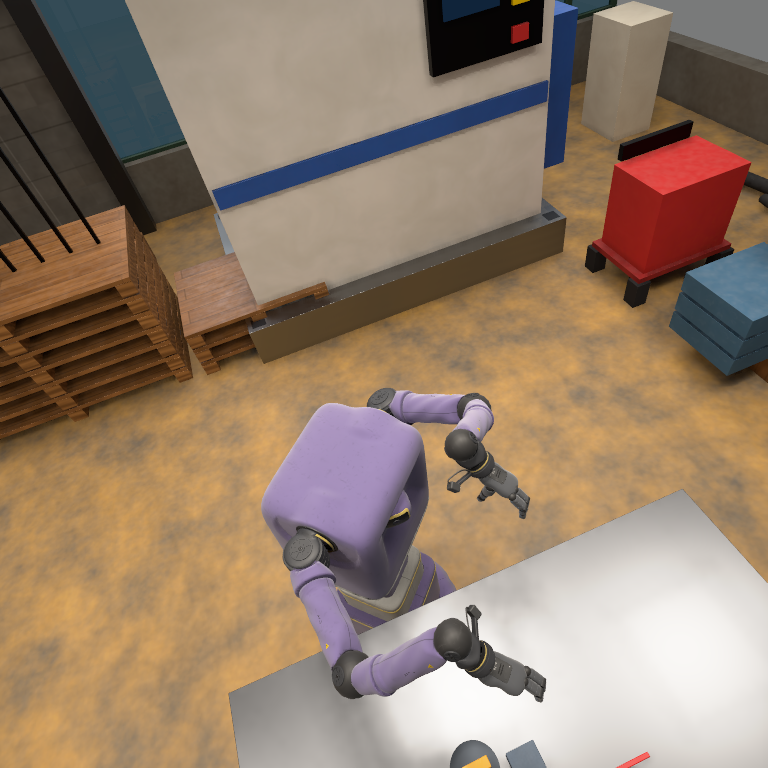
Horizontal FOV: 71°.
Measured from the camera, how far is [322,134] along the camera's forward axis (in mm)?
3001

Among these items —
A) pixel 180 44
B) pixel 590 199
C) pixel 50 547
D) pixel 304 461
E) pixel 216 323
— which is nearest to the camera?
pixel 304 461

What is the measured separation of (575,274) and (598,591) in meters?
2.77

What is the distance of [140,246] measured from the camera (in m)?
3.75

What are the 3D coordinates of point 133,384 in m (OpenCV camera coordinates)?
(-1.726, 0.003, 3.678)

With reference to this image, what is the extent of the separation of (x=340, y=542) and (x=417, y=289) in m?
2.71

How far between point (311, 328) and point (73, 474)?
1784 millimetres

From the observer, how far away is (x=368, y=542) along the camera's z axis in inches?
52.79

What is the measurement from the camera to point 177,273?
4030mm

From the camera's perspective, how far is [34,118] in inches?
175.52

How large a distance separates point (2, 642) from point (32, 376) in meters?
1.52

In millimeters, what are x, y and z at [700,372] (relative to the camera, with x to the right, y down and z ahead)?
(1862, -68, 3140)

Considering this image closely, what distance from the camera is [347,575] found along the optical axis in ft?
4.91

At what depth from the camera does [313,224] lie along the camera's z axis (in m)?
3.35

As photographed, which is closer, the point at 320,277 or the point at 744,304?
the point at 744,304

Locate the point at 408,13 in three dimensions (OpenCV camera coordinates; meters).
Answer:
(0.126, -1.904, 2.743)

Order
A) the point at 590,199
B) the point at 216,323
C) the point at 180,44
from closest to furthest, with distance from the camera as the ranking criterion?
1. the point at 180,44
2. the point at 216,323
3. the point at 590,199

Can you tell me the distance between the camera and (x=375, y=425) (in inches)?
59.85

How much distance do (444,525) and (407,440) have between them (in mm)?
1417

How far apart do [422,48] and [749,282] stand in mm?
2119

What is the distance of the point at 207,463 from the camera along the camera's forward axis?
327.7 centimetres

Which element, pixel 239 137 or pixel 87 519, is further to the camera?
pixel 87 519

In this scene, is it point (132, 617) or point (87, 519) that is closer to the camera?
point (132, 617)
